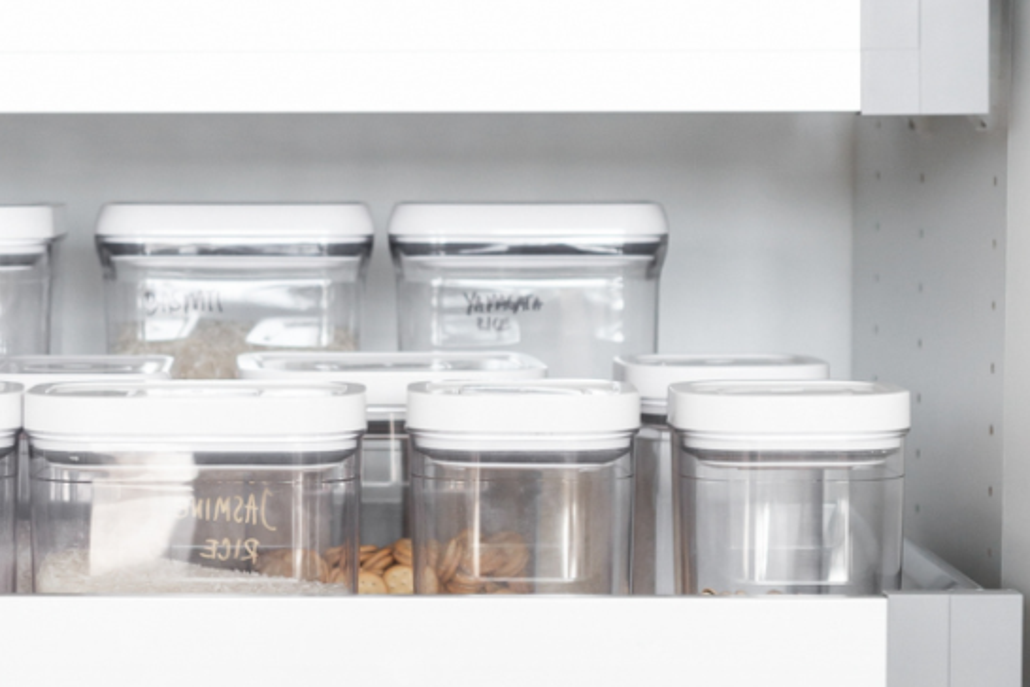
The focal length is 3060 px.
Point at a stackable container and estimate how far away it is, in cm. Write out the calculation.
Position in the image: (195, 487)
Edges: (29, 484), (357, 487)
Apparent span = √((357 − 29)² + (487 − 484)²) = 328 px
Actual span ≈ 15.2 cm
Distance from the camera = focal length × actual span ÷ apparent span = 3060 × 15.2 ÷ 328 = 141.8 cm
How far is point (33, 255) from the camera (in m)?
1.57
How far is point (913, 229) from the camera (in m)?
1.61
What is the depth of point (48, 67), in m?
1.43
